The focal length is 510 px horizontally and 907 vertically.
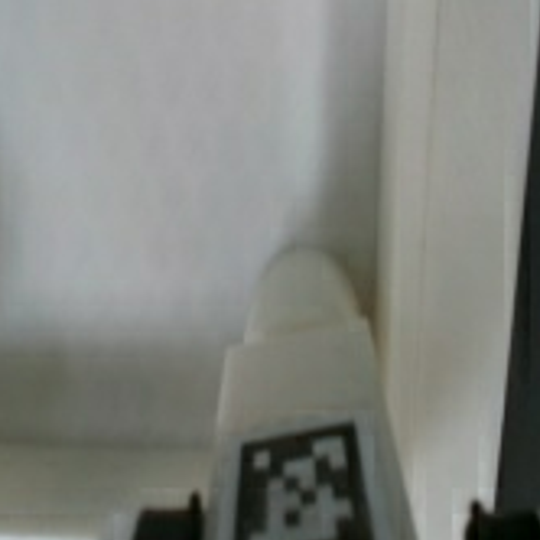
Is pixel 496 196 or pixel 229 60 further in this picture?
pixel 229 60

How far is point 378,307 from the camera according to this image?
0.13 meters

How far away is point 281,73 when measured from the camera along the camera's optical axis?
13.1 cm

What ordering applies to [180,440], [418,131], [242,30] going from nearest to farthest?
[418,131], [242,30], [180,440]

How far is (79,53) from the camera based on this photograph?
0.13 metres

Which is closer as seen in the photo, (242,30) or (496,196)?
(496,196)

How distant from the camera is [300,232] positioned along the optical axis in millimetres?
139

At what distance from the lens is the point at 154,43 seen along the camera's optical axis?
0.13 meters

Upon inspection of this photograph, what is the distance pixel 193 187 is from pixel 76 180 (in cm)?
3.1

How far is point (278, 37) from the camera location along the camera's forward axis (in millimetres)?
130

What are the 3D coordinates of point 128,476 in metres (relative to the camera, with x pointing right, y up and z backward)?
(-0.039, -0.032, -0.145)

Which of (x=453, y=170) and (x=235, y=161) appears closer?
(x=453, y=170)

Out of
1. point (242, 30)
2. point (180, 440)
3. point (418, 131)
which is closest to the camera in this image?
point (418, 131)

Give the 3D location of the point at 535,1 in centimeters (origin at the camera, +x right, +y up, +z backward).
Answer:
(5.3, 3.0, -10.1)

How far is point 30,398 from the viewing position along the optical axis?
0.501 feet

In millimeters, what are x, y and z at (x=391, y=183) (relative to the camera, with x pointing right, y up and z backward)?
(28, 11, -114)

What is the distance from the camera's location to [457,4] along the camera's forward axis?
10.2 cm

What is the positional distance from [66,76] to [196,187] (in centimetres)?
3.6

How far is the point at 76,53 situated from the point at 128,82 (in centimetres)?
1.3

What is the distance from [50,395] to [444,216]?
112mm

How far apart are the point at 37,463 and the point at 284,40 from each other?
96mm

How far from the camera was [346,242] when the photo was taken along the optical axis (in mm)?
138

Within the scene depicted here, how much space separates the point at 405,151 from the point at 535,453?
7.8 centimetres
